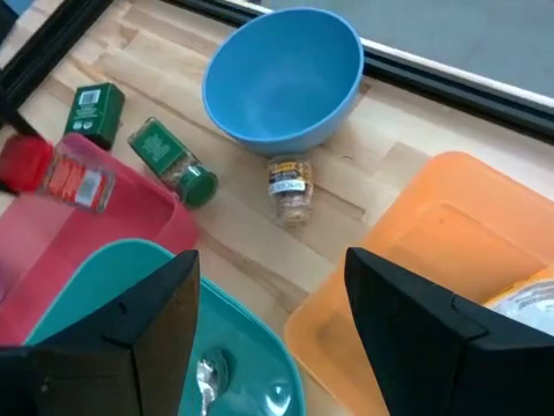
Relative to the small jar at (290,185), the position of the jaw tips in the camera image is lower.
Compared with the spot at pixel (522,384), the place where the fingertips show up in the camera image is higher.
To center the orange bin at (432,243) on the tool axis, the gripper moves 14.4 cm to the right and 8.2 cm down.
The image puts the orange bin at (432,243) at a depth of 31.1 cm.
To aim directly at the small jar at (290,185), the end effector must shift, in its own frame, down.
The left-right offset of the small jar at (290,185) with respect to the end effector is 2.8 cm to the right.
